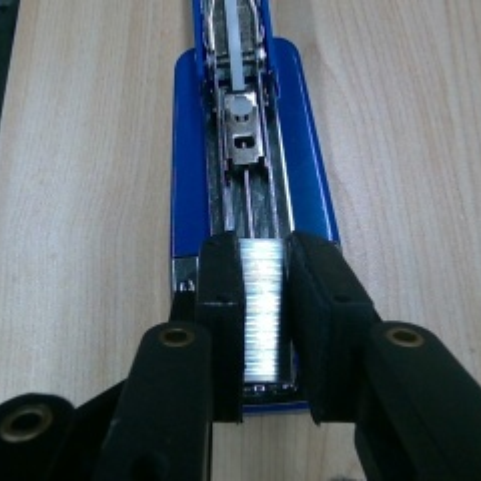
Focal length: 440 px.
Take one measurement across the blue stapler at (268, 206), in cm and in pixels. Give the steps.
Physical size ≈ 5.5 cm
Edges: (171, 206), (331, 206)
Size in the image = 331 - 171 = 160 px
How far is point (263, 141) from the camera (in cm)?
13.3
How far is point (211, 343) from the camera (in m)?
0.069
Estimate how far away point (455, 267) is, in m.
0.146
